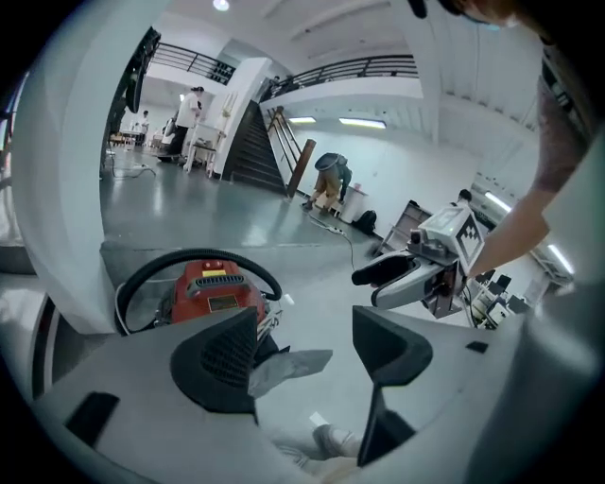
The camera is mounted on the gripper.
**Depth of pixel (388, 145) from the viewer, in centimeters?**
260.4 centimeters

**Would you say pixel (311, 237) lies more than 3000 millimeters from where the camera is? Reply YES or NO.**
NO

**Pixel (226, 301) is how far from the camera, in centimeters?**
27.0 centimeters

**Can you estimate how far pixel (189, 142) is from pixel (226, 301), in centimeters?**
360.3 centimeters

